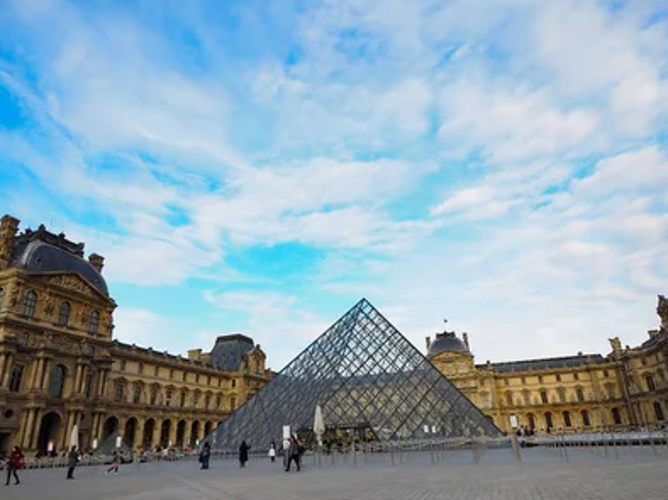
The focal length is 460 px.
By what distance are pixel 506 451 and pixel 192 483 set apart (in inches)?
654

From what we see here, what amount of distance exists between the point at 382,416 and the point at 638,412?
48.0m

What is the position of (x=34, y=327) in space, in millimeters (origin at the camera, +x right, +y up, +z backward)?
(-23450, -6340, -36430)

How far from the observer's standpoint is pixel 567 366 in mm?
65945

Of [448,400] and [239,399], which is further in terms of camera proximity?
[239,399]

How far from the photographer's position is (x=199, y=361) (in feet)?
182

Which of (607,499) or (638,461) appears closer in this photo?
(607,499)

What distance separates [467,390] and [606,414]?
1828 centimetres

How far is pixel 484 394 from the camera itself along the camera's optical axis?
65459 millimetres

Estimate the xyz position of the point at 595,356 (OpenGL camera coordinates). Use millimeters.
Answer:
(37821, -15745, -65121)

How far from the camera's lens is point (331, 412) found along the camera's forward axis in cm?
2681

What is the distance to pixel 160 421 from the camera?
47.2m

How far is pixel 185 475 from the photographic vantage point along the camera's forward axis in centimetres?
1692

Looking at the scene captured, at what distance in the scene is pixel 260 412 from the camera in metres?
28.6

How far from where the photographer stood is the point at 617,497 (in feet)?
22.8

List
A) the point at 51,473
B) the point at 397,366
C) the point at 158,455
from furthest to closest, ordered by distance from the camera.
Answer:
1. the point at 158,455
2. the point at 397,366
3. the point at 51,473

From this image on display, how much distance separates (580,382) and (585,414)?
173 inches

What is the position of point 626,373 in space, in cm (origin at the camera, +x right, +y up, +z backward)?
(3865, -1664, -5937)

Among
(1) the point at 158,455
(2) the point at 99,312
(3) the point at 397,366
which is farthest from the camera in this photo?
(2) the point at 99,312

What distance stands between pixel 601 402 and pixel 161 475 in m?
62.1

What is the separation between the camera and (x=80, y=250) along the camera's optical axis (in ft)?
155

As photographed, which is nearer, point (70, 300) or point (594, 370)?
point (70, 300)

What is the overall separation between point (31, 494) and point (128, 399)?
36117mm
